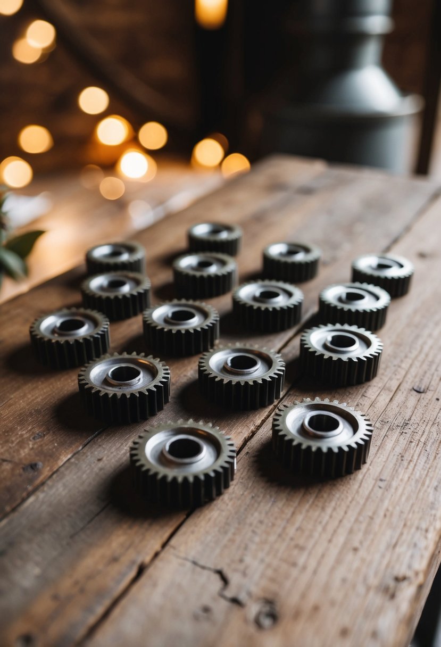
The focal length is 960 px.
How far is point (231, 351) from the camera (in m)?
0.595
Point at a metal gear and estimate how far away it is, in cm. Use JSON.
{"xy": [183, 463], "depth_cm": 49.7}
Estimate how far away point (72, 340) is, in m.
0.595
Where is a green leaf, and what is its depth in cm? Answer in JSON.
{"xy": [23, 243], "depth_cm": 72.3}
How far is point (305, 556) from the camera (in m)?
0.467
